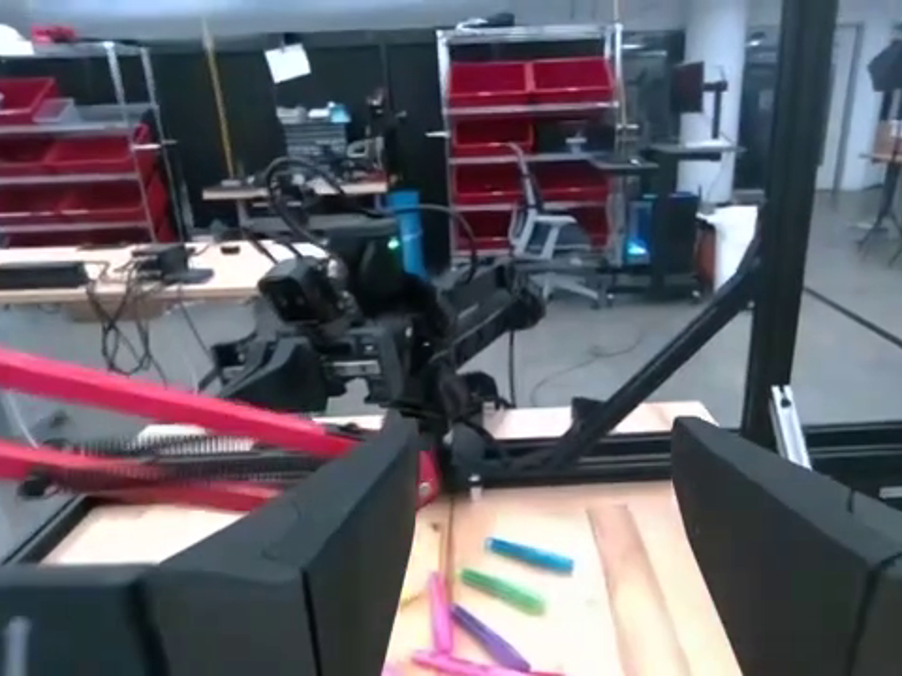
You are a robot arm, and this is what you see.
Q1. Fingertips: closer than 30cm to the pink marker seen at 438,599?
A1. No.

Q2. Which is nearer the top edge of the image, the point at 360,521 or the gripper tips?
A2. The gripper tips.

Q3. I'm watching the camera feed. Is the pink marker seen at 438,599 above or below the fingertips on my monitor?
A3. Below.

